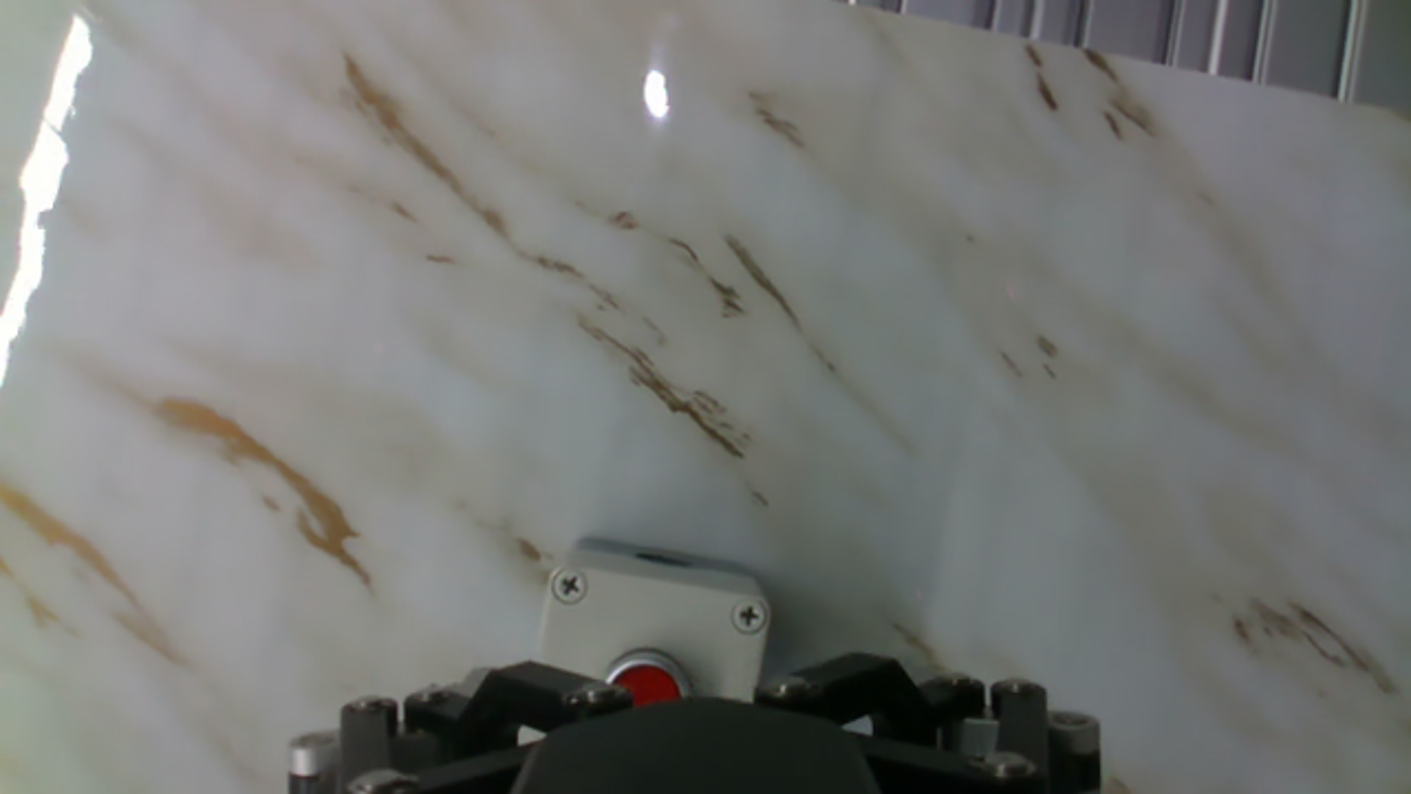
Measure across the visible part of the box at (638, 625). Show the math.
Physical size: about 7.2 cm
Endpoints: (542, 608), (764, 648)
Apparent size = sqrt((764 - 542)^2 + (648 - 608)^2) = 226 px
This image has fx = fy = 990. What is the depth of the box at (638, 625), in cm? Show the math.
Depth = focal length * physical size / apparent size = 990 * 7.2 / 226 = 31.5 cm
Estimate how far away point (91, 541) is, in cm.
39.1
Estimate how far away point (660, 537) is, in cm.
40.4
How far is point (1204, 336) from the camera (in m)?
0.42
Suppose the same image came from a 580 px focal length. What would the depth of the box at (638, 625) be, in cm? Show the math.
Depth = focal length * physical size / apparent size = 580 * 7.2 / 226 = 18.5 cm
